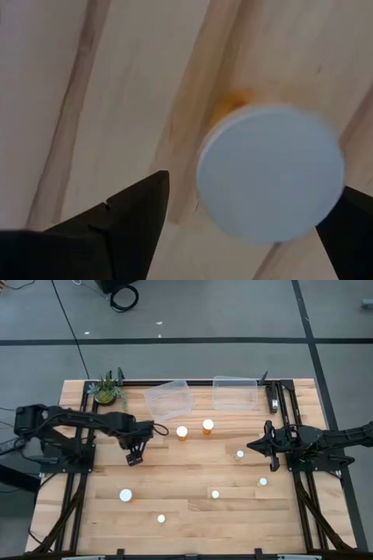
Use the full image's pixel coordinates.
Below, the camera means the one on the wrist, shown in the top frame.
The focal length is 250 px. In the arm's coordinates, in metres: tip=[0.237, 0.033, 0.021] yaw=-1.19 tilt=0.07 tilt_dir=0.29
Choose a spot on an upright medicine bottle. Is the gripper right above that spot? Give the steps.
Upright medicine bottle: at (271, 172)
Where the gripper would land: (242, 186)
Error right in the image ~ 0.006 m
Error up in the image ~ 0.018 m
Image right, in the arm's axes = (cos(yaw), sin(yaw)) = (cos(-1.19), sin(-1.19)) = (0.372, -0.928)
Image up, in the arm's axes = (-sin(yaw), cos(yaw)) = (0.928, 0.372)
Move = error right * image right + error up * image up = 0.006 * (0.372, -0.928) + 0.018 * (0.928, 0.372) = (0.019, 0.001) m
Target = tip + move = (0.237, 0.033) + (0.019, 0.001) = (0.256, 0.034) m
Distance to move = sqrt(0.019**2 + 0.001**2) = 0.019 m
Lined up (within 0.02 m)? 0.019 < 0.02, so yes
